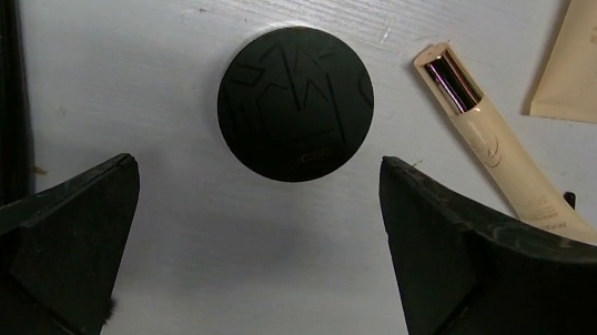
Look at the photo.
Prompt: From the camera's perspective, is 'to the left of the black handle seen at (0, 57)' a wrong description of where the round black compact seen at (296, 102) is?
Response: yes

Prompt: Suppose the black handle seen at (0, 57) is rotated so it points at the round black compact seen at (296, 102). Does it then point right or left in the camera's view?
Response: right

